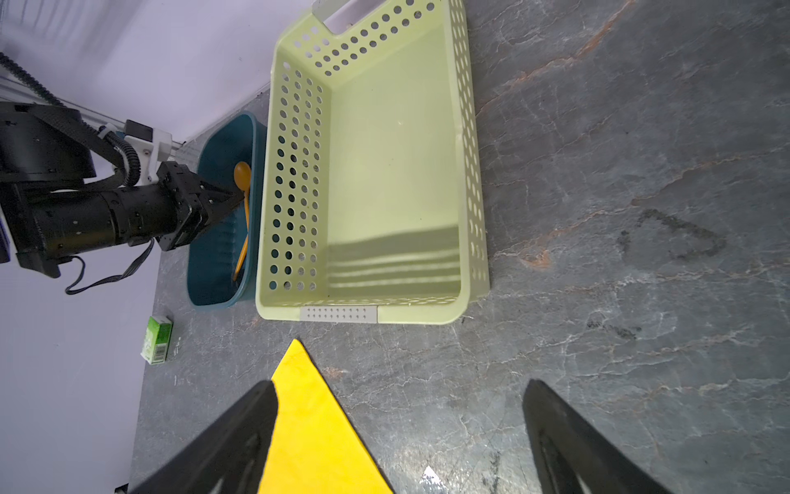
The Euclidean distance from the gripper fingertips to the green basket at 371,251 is 21.0 centimetres.
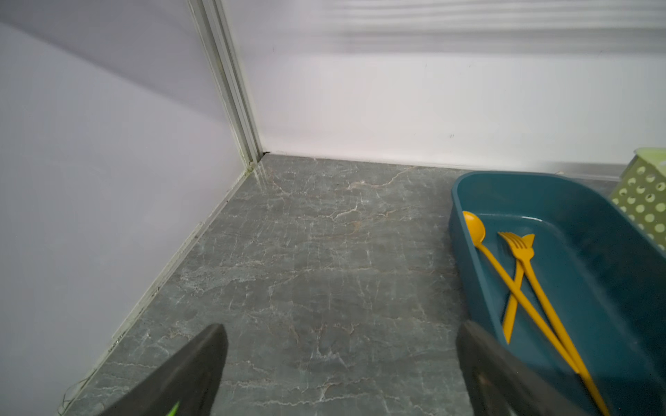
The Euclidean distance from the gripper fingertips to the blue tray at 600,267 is 32.5 centimetres.
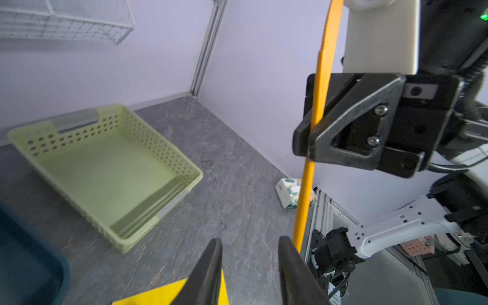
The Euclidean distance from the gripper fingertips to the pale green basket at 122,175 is 44.8 centimetres.
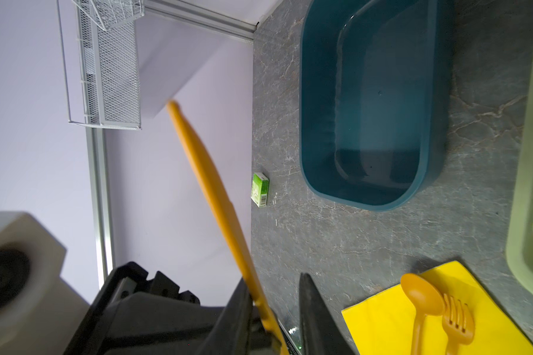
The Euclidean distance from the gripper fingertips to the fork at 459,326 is 21.7 centimetres.
